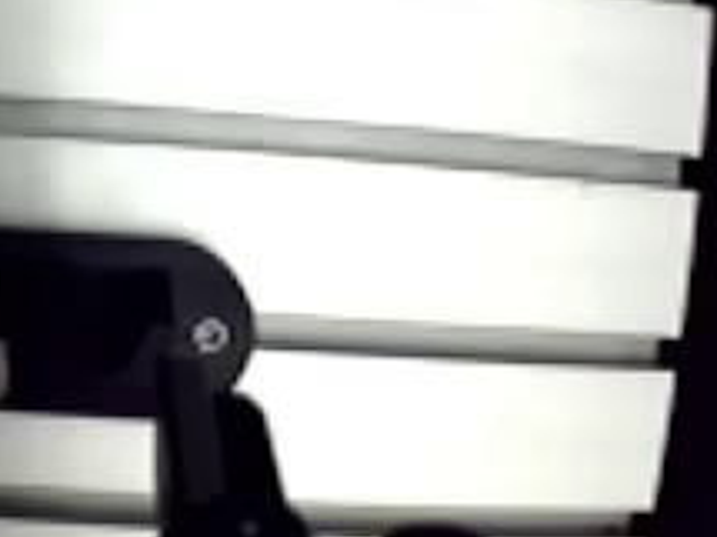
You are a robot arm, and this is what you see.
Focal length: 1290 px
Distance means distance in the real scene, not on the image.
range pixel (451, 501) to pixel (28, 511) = 4 inches.
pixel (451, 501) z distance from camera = 14 inches.
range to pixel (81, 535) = 13 inches.
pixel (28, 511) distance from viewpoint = 13 inches.
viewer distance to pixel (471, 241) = 13 inches.
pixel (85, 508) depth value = 13 inches.
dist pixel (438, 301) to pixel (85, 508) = 4 inches.
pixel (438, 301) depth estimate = 13 inches.
